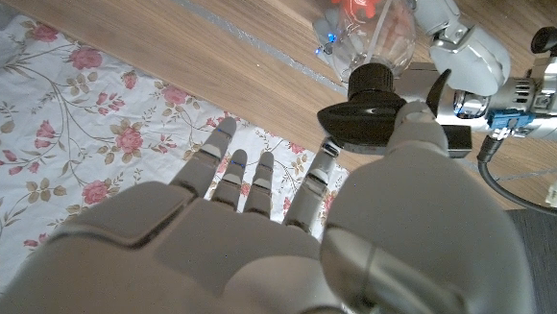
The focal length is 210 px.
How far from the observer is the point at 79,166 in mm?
467

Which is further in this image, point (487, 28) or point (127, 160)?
point (127, 160)

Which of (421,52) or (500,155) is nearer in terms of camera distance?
(421,52)

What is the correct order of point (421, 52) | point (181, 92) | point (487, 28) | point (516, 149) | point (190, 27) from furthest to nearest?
point (181, 92)
point (516, 149)
point (190, 27)
point (421, 52)
point (487, 28)

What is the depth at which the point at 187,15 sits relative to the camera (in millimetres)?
379

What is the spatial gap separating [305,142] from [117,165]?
1.589 feet

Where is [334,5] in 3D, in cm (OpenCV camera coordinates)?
(7.8, -19.4, 30.3)

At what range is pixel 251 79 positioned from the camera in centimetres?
47.1

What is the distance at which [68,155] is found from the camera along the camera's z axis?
46.5cm

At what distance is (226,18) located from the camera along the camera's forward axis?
0.36m

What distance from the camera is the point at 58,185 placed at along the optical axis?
0.45 meters

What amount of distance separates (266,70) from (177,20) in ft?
0.58

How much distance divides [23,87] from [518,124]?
0.81 m

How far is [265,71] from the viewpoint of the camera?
441 millimetres

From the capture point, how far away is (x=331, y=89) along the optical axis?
437mm

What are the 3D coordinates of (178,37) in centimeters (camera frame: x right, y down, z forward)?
(-19.7, -21.6, 42.5)

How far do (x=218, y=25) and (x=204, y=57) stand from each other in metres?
0.09

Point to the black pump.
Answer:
(370, 113)
